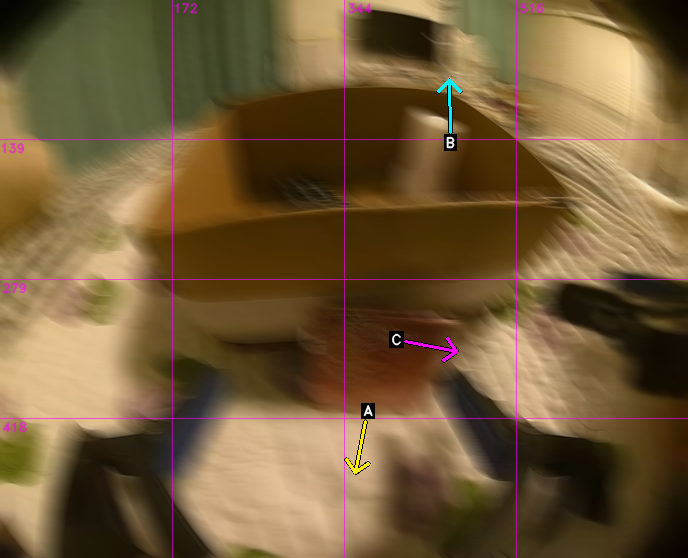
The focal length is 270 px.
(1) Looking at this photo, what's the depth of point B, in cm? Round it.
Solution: 148 cm
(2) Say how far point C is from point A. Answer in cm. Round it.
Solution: 8 cm
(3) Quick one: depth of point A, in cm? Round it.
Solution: 11 cm
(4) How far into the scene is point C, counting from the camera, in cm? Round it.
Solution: 13 cm
